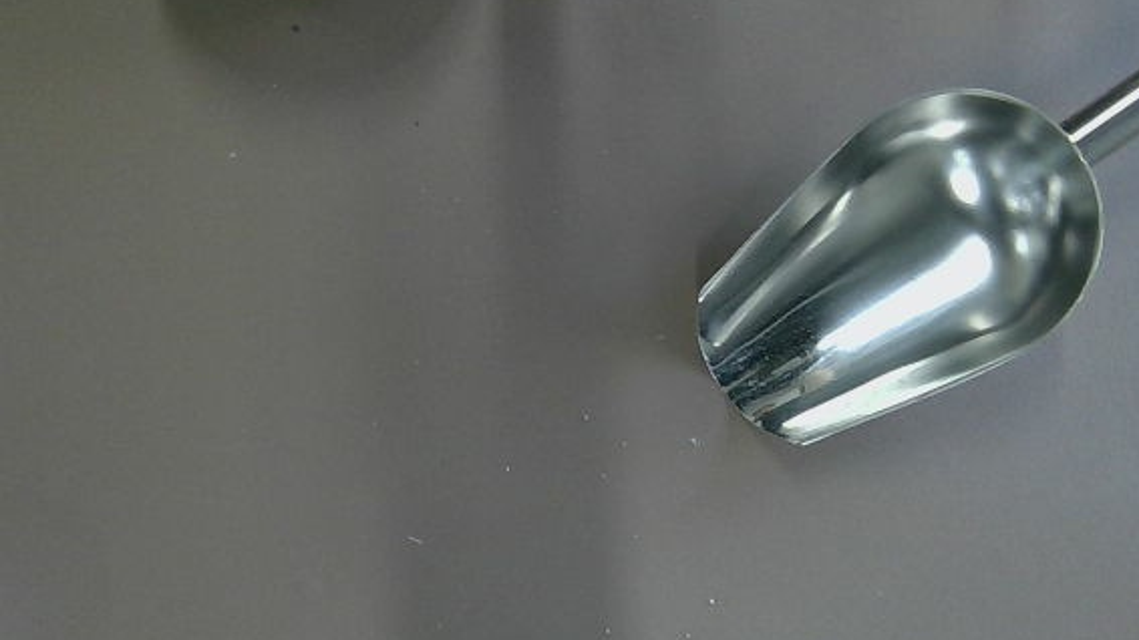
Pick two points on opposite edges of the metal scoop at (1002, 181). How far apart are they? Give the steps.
Physical size ≈ 8.7 cm
Endpoints: (960, 90), (1064, 315)
Apparent size = √((1064 − 960)² + (315 − 90)²) = 248 px
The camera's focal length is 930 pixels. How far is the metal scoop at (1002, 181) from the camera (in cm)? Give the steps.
Distance from the camera = focal length × physical size / apparent size = 930 × 8.7 / 248 = 32.6 cm
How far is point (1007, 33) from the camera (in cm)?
36.2
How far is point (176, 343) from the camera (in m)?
0.382
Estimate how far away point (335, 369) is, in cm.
37.7
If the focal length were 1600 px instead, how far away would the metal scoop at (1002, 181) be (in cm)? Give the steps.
Distance from the camera = focal length × physical size / apparent size = 1600 × 8.7 / 248 = 56.1 cm
